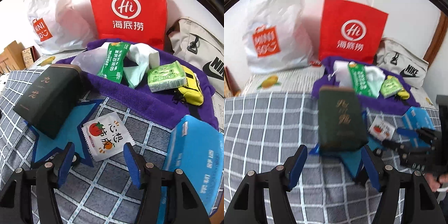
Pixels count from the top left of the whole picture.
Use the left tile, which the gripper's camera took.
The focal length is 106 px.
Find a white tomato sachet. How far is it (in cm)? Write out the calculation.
Location: (105, 136)
Opposite edges: (87, 144), (125, 127)
Apparent size = √((125 - 87)² + (144 - 127)²) = 42 px
Physical size ≈ 6.2 cm
Depth = focal length × physical size / apparent size = 106 × 6.2 / 42 = 15.6 cm
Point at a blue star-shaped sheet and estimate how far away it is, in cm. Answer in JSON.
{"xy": [66, 134], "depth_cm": 16.8}
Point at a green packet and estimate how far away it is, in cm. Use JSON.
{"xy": [114, 60], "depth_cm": 19.4}
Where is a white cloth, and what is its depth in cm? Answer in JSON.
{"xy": [141, 57], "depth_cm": 16.0}
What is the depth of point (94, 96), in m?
0.20
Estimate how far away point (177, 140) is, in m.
0.10
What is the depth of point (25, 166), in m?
0.14
